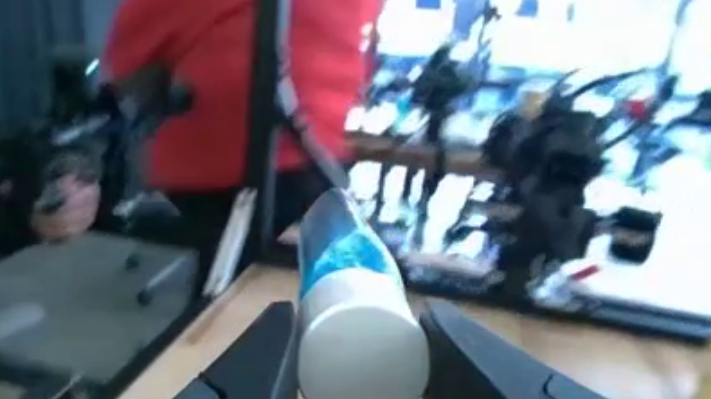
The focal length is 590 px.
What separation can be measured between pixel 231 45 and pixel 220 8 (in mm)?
53

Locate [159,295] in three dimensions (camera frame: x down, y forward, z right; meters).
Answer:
(0.121, 0.716, -0.247)

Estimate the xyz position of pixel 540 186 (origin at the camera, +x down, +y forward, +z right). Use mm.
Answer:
(-13, 602, 184)

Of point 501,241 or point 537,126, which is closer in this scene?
point 537,126

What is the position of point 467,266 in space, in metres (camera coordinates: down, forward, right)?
(0.098, 0.855, 0.159)

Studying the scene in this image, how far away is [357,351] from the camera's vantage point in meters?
0.097

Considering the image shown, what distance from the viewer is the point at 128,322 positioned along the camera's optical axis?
0.650m

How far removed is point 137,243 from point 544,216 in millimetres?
586

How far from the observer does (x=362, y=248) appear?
12.4 cm

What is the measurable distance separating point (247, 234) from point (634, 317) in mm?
520

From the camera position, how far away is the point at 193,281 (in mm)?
764

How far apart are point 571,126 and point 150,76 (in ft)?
1.968

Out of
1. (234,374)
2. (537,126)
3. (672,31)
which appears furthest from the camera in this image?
(672,31)

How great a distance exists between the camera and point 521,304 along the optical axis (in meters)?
0.774

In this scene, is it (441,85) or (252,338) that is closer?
(252,338)

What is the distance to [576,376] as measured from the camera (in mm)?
643

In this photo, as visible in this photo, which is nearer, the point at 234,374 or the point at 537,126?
the point at 234,374

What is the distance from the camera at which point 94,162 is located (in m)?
0.781

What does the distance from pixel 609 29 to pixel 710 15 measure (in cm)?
61.5

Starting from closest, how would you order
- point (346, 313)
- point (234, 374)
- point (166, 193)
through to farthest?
point (234, 374) < point (346, 313) < point (166, 193)

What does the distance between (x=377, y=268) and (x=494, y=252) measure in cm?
72.5

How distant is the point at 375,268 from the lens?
0.116 m

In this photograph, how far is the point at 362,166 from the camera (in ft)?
6.162
